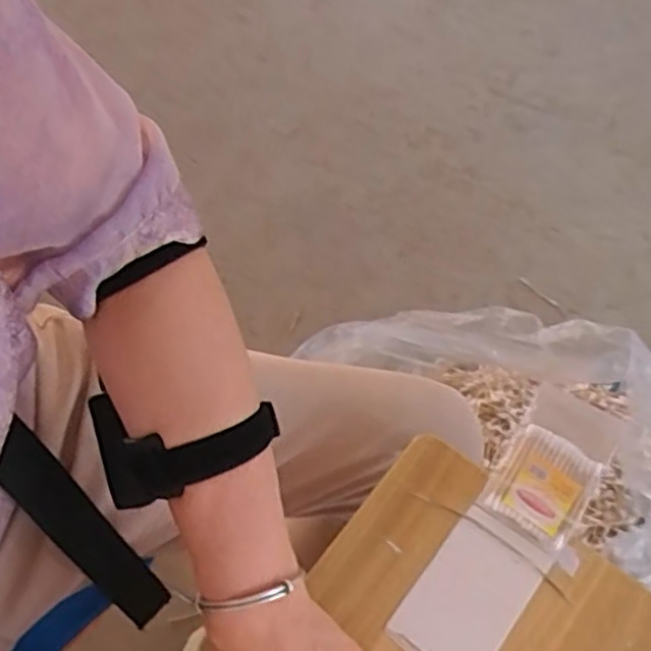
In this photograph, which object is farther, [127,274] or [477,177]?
[477,177]

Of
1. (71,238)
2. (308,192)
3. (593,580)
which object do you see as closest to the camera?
(71,238)

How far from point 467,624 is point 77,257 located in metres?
0.318

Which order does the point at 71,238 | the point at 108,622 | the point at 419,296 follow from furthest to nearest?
the point at 419,296 > the point at 108,622 > the point at 71,238

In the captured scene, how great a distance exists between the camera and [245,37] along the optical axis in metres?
1.558

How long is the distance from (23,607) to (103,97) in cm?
31.2

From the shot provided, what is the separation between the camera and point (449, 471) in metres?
0.479

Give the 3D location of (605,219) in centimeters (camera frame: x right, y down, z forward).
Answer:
(52.0, -19.6, 130.8)

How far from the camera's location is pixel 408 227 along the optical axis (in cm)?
127.7

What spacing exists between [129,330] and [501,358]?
74.4cm

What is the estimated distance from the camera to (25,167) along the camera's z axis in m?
0.276

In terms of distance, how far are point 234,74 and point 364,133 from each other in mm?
317

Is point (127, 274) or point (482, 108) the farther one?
point (482, 108)

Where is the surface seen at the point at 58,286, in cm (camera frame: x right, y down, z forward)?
(-12.3, -1.8, 32.6)

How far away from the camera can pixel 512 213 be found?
1.311 metres

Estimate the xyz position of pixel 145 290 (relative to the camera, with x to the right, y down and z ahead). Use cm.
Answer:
(-8.2, -1.6, 32.2)

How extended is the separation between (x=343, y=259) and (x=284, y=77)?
536 millimetres

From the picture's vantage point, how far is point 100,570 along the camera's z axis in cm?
45.3

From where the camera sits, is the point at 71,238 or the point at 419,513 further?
the point at 419,513

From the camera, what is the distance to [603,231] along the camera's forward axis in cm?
129.2

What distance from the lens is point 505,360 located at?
0.988 metres

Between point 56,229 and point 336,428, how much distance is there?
0.278 meters

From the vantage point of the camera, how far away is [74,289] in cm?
32.2
